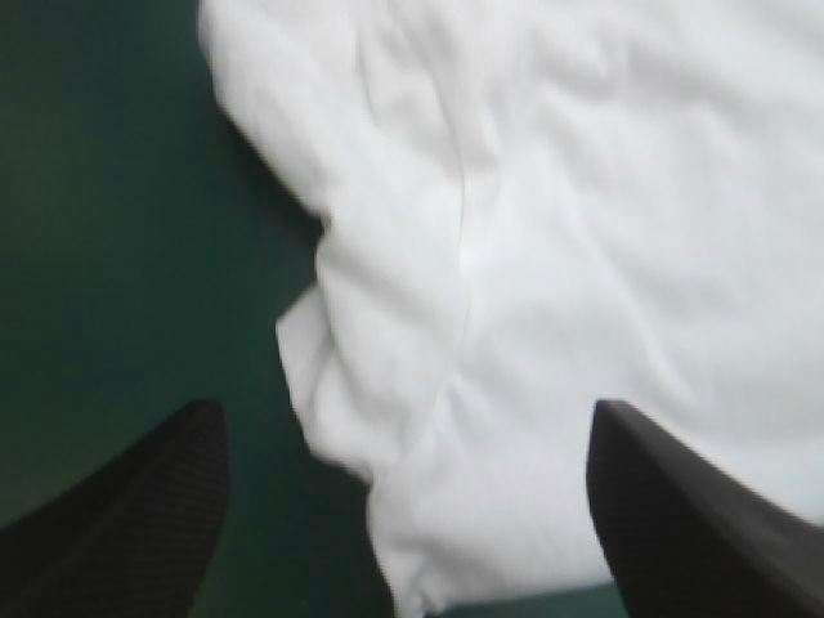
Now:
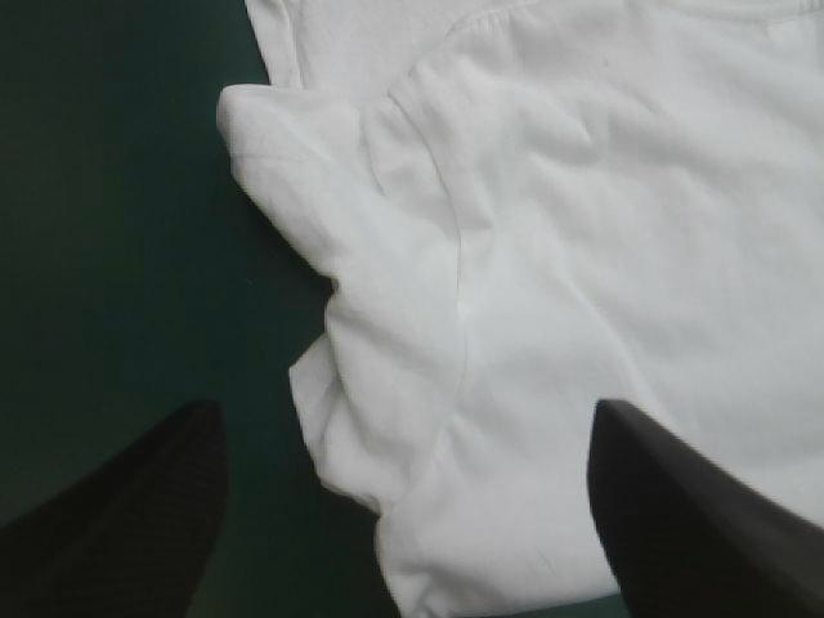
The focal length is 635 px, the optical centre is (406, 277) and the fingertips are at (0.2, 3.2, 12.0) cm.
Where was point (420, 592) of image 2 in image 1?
[415, 571]
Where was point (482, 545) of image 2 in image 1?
[482, 520]
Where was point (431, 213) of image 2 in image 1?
[433, 148]
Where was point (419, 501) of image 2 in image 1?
[414, 469]
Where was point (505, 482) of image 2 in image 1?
[507, 452]
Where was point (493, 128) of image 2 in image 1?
[502, 49]
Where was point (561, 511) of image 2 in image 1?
[566, 487]
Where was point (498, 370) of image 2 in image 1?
[502, 327]
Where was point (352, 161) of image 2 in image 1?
[347, 85]
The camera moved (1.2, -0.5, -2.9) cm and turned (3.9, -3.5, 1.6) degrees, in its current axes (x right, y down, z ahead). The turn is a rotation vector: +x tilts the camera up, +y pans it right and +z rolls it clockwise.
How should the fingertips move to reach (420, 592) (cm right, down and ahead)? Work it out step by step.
Same point in image 1: (415, 571)
Lens distortion: small
With the camera's turn undone = (415, 571) rotated by (-3.9, 3.5, -1.6) degrees = (464, 625)
Shift in x = 464 - 420 = 44 px
Pixels from centre = 464 - 406 = 58 px
Depth = (focal length · move right - pixels from centre · move ahead) / shift = (635 · 1.2 - 58 · (-2.9)) / 44 = (762 - (-168.2)) / 44 = 930.2 / 44 = 21.1 cm
Right of the camera = (x - centre x) · depth / focal length = (420 - 406) · 21.1 / 635 = 0.5 cm
Down from the camera = (y - centre y) · depth / focal length = (592 - 277) · 21.1 / 635 = 10.5 cm
From the fingertips = (right, down, depth) - fingertips = (0.5, 10.5, 21.1) - (0.2, 3.2, 12.0) = (0.3, 7.3, 9.1) cm
Between the fingers? no
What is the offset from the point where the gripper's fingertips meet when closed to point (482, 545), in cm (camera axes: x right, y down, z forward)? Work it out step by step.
Same point in image 1: (482, 520)
Lens distortion: small
With the camera's turn undone = (482, 520) rotated by (-3.9, 3.5, -1.6) degrees = (532, 571)
Shift in x = 532 - 482 = 50 px
Pixels from centre = 532 - 406 = 126 px
Depth = (focal length · move right - pixels from centre · move ahead) / shift = (635 · 1.2 - 126 · (-2.9)) / 50 = (762 - (-365.4)) / 50 = 1127.4 / 50 = 22.5 cm
Right of the camera = (x - centre x) · depth / focal length = (482 - 406) · 22.5 / 635 = 2.7 cm
Down from the camera = (y - centre y) · depth / focal length = (545 - 277) · 22.5 / 635 = 9.5 cm
From the fingertips = (right, down, depth) - fingertips = (2.7, 9.5, 22.5) - (0.2, 3.2, 12.0) = (2.5, 6.3, 10.5) cm
Between the fingers? no
